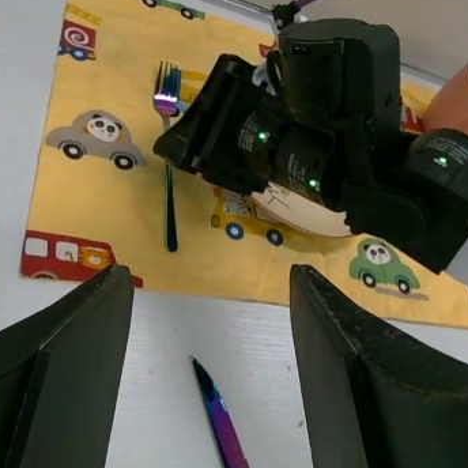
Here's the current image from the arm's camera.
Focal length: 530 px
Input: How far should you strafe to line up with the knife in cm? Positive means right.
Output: 1.1
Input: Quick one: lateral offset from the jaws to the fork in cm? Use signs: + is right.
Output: -5.7
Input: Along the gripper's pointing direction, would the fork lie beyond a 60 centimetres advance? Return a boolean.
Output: false
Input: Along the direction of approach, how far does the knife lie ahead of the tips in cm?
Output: 2.6
